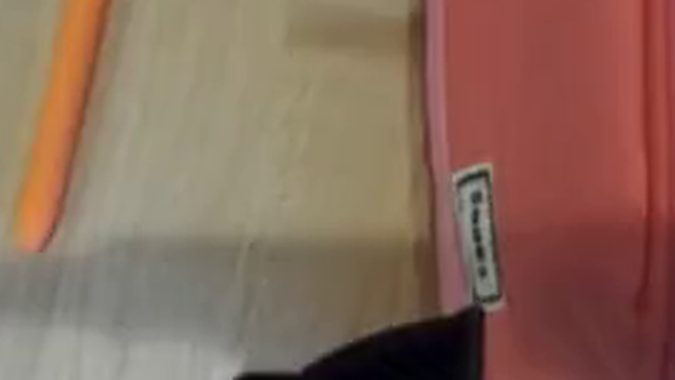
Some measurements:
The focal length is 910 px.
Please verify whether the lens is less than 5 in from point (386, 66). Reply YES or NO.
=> NO
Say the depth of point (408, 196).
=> Close to 10.8 in.
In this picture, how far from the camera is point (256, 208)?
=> Estimated at 10.7 in.
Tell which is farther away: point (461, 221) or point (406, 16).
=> The farther one is point (406, 16).
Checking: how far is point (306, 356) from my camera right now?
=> 10.4 in or so.
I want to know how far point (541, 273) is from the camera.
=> The depth is 8.1 in.
